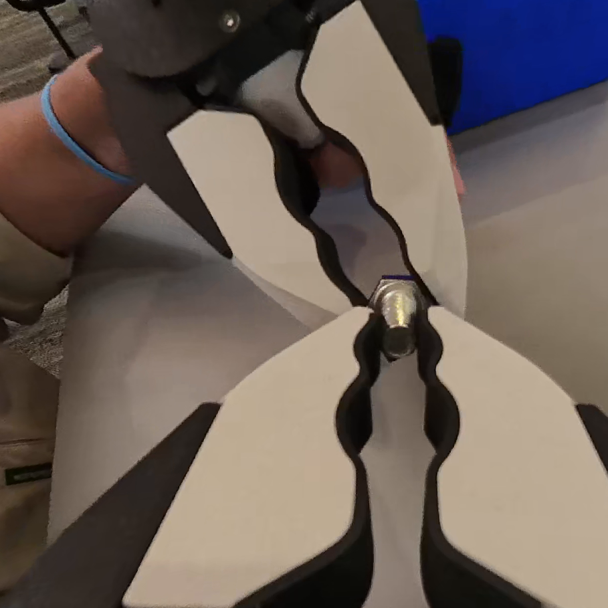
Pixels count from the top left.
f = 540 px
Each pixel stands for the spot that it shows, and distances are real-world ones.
Going straight from point <498, 253> to point <425, 248> covers 18.4cm.
In camera coordinates, point <425, 248> has a depth of 14.7cm.
Measured from the camera, point <11, 19> sits behind point <465, 114> by 332.7cm.
The depth of point <298, 130> is 19.4cm.
The range from the camera to point <107, 544> is 7.3cm.
